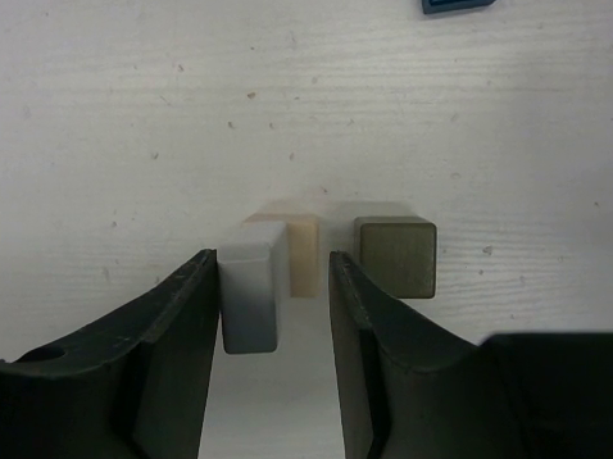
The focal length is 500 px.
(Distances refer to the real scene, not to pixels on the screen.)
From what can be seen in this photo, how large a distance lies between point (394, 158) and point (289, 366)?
0.339 ft

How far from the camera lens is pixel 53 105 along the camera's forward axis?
21.6 centimetres

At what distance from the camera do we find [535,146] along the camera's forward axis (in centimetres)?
21.4

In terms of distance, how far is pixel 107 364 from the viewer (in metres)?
0.064

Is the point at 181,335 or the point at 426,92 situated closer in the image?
the point at 181,335

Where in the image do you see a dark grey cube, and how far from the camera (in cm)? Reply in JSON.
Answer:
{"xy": [395, 258], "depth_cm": 19.2}

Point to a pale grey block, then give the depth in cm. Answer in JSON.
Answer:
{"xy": [249, 303], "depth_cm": 13.4}

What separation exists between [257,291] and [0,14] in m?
0.184

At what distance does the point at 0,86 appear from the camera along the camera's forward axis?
0.708 feet

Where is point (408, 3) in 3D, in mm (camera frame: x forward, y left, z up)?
(209, -43, 97)

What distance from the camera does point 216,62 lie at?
21.3 cm

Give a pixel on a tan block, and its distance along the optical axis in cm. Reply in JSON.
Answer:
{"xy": [303, 253], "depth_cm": 19.6}

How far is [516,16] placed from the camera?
20.8 cm

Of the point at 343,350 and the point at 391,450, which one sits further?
the point at 343,350

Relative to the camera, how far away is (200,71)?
0.214 meters

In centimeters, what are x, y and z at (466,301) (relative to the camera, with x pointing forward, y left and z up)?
(22.2, -7.0, -3.2)

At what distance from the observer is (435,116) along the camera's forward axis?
21.3 centimetres

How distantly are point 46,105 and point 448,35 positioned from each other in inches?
7.02

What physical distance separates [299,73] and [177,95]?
0.178ft
